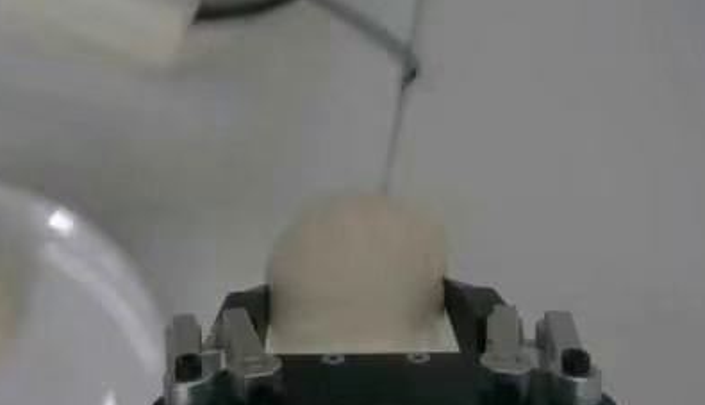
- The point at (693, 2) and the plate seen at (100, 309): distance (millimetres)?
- Around 816 millimetres.
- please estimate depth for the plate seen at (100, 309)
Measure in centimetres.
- Around 42 centimetres.
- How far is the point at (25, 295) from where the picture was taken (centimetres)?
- Roughly 40 centimetres.
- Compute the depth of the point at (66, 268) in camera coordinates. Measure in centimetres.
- I'd say 41 centimetres.
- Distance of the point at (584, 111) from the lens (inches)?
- Its depth is about 27 inches.
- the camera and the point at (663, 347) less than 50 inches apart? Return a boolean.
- True
